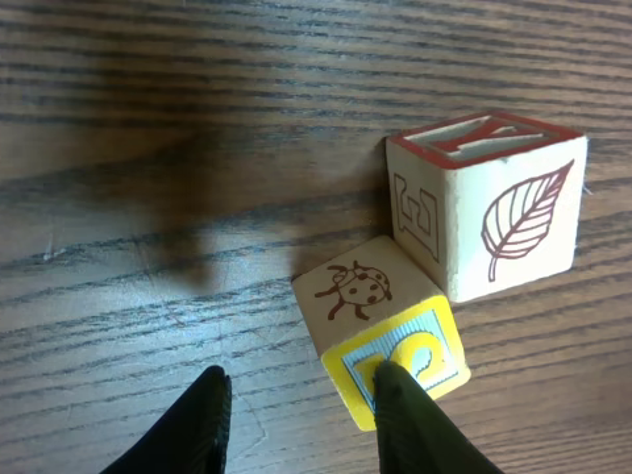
* **the surface at (407, 416) vs the surface at (246, 371) closest:** the surface at (407, 416)
* **the surface at (33, 113) depth estimate:** 8 centimeters
* **the surface at (587, 328) vs the surface at (24, 258) depth delta:** 6 centimeters
* **the surface at (599, 210) distance from viewpoint:** 13 centimeters
* **straight-line distance the surface at (33, 113) to the surface at (599, 210):** 15 centimeters
* **range to the surface at (271, 192):** 10 centimeters
* **distance between the surface at (587, 328) and the surface at (407, 416):** 11 centimeters
